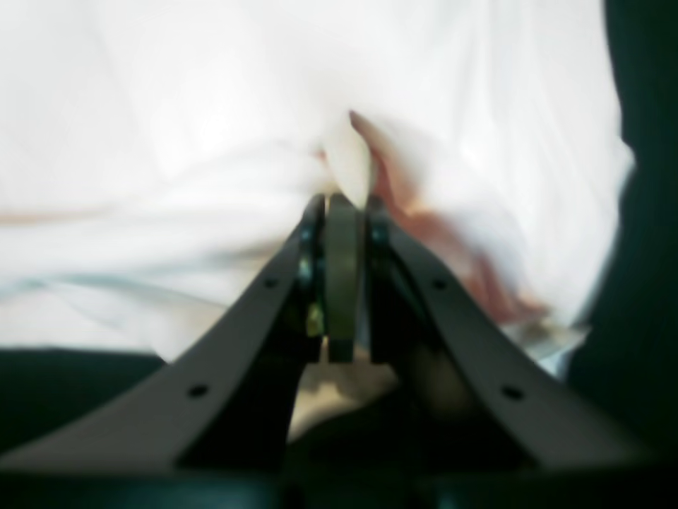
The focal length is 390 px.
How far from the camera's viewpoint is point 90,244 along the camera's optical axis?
17.2 centimetres

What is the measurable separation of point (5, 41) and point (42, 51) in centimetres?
1.7

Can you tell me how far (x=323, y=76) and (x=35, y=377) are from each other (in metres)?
0.23

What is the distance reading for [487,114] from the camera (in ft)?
0.51

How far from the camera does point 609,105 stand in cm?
15.6

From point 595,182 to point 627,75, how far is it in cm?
4.4

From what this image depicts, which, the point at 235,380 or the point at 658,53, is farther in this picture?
the point at 658,53

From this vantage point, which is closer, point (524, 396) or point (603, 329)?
point (524, 396)

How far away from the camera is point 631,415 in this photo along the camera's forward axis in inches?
7.59

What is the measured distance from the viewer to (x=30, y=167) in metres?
0.19

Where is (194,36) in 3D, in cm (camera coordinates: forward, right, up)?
(16.8, -6.2, 9.3)

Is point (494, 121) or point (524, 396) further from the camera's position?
point (494, 121)

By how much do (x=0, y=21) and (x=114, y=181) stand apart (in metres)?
0.08

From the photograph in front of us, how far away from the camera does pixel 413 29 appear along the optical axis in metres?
0.15

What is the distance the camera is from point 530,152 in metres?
0.16

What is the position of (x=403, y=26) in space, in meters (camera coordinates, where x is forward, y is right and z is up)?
(0.154, 0.026, 0.092)

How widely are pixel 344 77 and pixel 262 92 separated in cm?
3.6

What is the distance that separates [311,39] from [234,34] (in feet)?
0.11

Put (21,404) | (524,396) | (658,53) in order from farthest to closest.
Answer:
(21,404), (658,53), (524,396)

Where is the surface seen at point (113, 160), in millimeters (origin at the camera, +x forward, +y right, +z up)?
(186, -106, 45)

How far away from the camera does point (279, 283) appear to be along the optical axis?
86mm

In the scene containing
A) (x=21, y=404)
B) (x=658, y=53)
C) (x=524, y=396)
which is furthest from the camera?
(x=21, y=404)

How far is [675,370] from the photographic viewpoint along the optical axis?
0.600 feet
